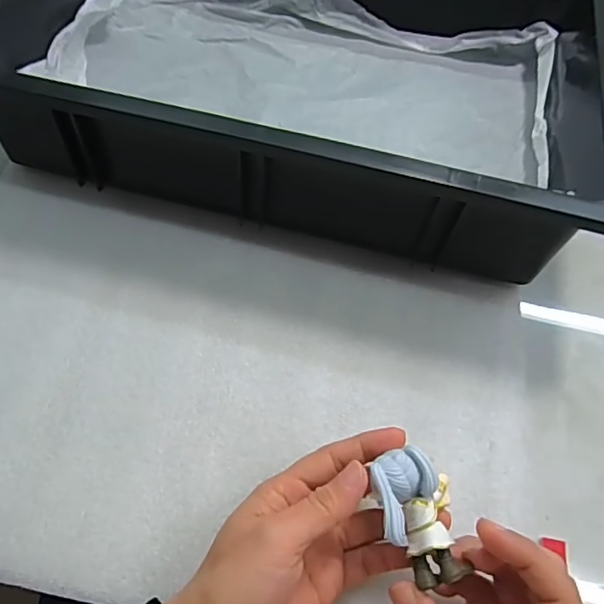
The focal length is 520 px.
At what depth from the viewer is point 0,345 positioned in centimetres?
33.0

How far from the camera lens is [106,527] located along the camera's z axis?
27.3 cm

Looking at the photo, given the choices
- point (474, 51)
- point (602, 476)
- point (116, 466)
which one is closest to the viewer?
point (116, 466)

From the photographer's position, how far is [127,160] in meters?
0.388

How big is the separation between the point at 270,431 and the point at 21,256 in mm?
223

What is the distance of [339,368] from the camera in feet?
1.122

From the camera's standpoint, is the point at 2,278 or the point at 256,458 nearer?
the point at 256,458

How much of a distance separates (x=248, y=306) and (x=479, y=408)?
0.542 feet

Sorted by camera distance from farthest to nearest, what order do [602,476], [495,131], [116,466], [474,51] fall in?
[474,51]
[495,131]
[602,476]
[116,466]

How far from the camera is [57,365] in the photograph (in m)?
0.326

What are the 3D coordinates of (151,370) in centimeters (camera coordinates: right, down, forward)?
(-9.8, 4.5, 32.9)

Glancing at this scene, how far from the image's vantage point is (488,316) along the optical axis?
369 millimetres

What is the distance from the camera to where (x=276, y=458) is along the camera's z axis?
30.4 centimetres

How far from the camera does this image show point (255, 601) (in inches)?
8.50

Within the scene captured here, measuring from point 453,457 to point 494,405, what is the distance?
0.047 metres

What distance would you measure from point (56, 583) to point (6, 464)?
0.076 metres

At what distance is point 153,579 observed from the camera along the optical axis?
26.4 cm

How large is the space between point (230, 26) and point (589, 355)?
17.14 inches

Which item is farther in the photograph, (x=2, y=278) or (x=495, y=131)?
(x=495, y=131)

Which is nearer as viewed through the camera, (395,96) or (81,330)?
(81,330)

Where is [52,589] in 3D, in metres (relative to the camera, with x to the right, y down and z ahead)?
(-0.131, 0.150, 0.256)

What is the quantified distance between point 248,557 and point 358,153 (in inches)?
9.47

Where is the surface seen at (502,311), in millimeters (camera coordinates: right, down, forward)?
(139, 7, 373)
